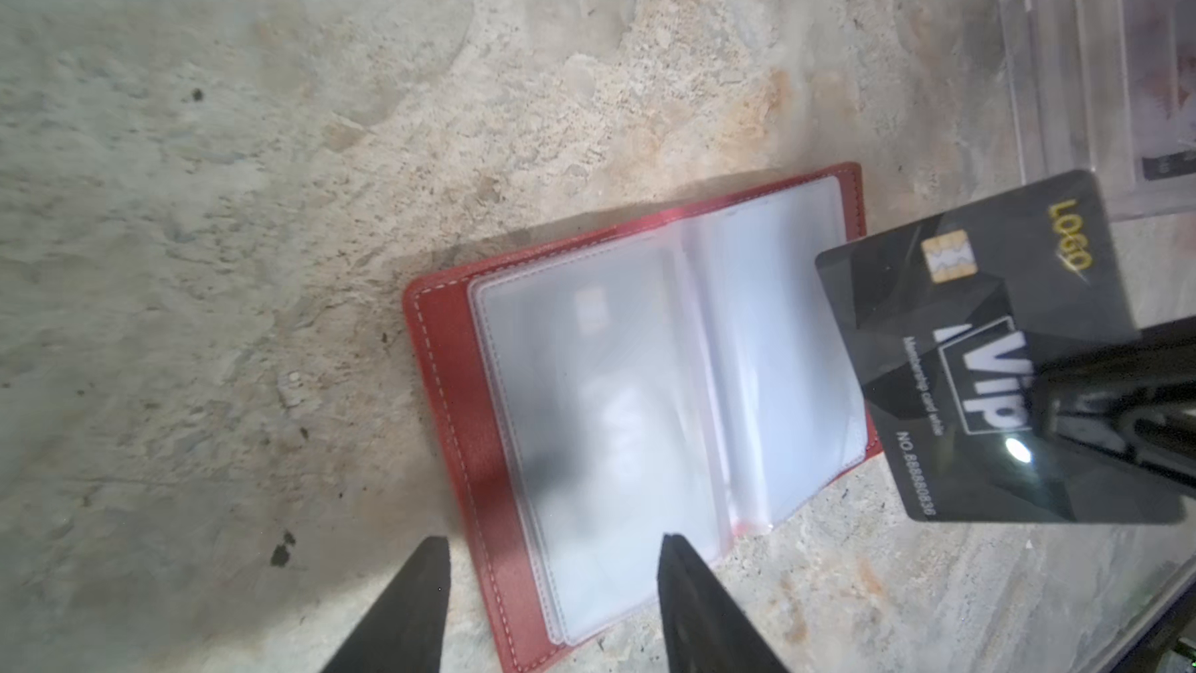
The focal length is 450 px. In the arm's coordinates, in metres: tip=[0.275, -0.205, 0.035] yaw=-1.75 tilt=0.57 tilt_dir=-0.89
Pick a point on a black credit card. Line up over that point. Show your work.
Black credit card: at (977, 346)
Where the gripper would land: (509, 498)
Gap right in the picture ≈ 0.121 m
Gap up in the picture ≈ 0.037 m
Picture right, in the arm's axes = (cos(yaw), sin(yaw)) = (cos(-1.75), sin(-1.75)) = (-0.178, -0.984)
Picture up, in the arm's axes = (-sin(yaw), cos(yaw)) = (0.984, -0.178)
Move = gap right × picture right + gap up × picture up = 0.121 × (-0.178, -0.984) + 0.037 × (0.984, -0.178) = (0.015, -0.126) m
Target = tip + move = (0.275, -0.205) + (0.015, -0.126) = (0.290, -0.331) m
Length of the move = √(0.015² + (-0.126)²) = 0.127 m
Already lined up (within 0.02 m)? 0.127 ≥ 0.02, so no
